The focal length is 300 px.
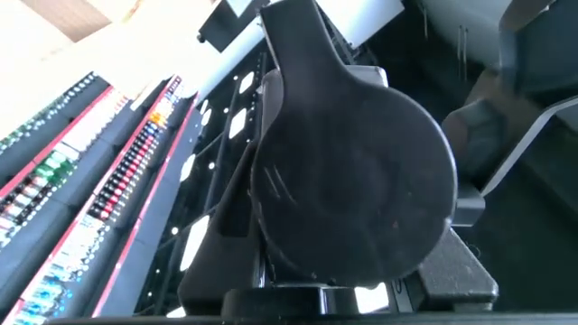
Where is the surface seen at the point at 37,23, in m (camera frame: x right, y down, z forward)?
(-0.730, -0.402, 0.850)

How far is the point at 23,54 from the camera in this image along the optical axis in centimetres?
76.6

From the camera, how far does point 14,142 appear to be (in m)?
2.11

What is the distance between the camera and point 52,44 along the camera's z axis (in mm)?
857

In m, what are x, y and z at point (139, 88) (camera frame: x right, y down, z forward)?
(-0.536, -0.263, 1.058)

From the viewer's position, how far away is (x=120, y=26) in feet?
3.10

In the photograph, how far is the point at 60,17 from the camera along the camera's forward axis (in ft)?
2.85

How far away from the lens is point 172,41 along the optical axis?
1.13m

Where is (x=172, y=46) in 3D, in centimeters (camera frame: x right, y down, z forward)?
(-44.3, -44.0, 112.1)

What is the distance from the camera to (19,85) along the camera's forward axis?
1.769 feet

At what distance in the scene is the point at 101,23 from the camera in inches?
35.19

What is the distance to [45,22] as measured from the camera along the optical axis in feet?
2.86
